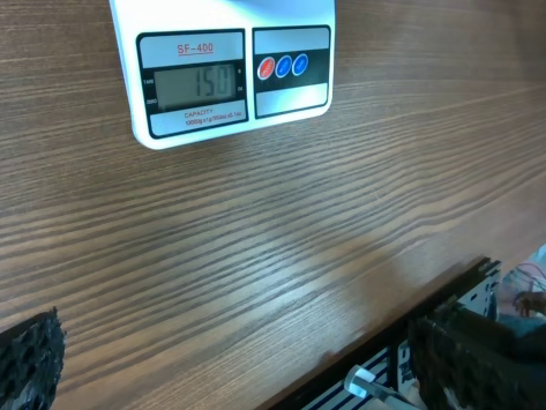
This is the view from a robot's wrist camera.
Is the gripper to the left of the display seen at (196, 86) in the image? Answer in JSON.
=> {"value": false}
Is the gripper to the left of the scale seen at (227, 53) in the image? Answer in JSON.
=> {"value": false}
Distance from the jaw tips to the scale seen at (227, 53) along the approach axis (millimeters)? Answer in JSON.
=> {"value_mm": 165}
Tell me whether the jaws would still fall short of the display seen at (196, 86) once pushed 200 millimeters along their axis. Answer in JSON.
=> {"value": false}
